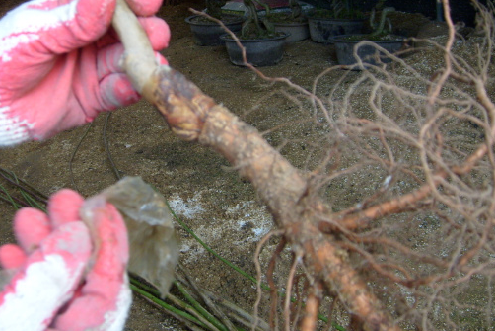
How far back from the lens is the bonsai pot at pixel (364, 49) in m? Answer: The camera is separated from the bonsai pot at pixel (364, 49) by 3.12 meters.
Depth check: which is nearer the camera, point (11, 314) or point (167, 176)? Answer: Looking at point (11, 314) and point (167, 176), the camera sits closer to point (11, 314).
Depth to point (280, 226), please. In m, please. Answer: Point (280, 226) has a depth from the camera of 1.39 meters.
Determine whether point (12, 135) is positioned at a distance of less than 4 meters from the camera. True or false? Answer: true
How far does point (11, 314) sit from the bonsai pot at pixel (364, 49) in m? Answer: The actual distance between the bonsai pot at pixel (364, 49) and point (11, 314) is close to 2.40 meters.
